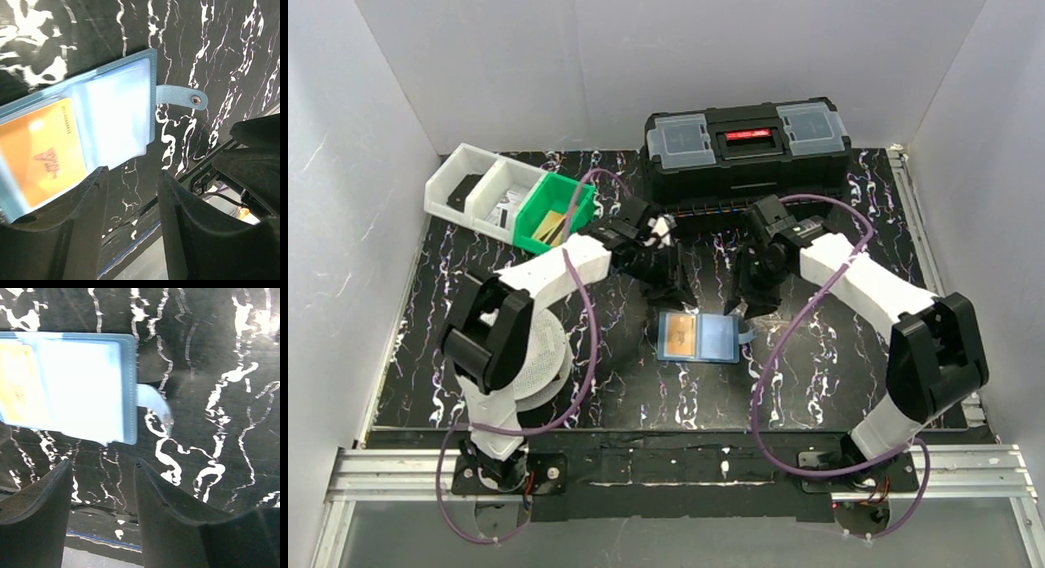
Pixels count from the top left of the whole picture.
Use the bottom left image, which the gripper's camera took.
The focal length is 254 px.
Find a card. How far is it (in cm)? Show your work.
Location: (12, 381)
Edge pixels: (1, 340), (27, 426)
Size in pixels = √((27 − 1)² + (426 − 340)²) = 90 px
True size ≈ 8.9 cm
Depth = focal length × true size ÷ size in pixels = 254 × 8.9 ÷ 90 = 25.1 cm
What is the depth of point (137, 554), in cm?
39.8
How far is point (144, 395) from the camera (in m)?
0.21
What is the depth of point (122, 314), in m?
0.18
